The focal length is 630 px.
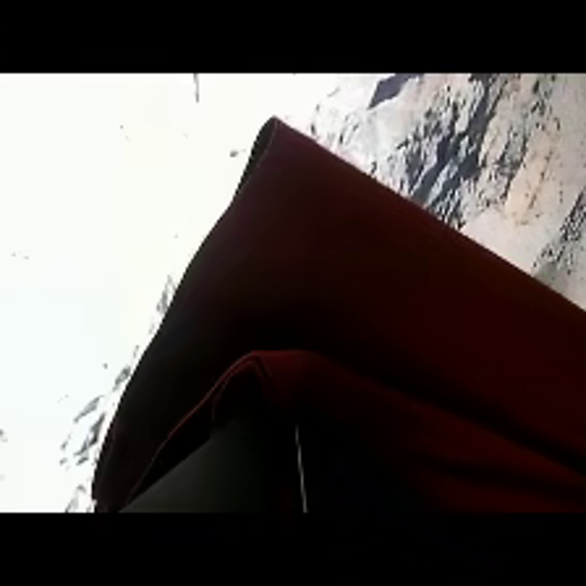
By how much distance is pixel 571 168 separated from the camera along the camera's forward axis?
38.3cm

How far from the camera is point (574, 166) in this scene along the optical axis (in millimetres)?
384

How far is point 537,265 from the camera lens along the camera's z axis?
38.7 centimetres

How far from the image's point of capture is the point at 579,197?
0.391m

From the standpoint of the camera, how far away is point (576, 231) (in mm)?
395
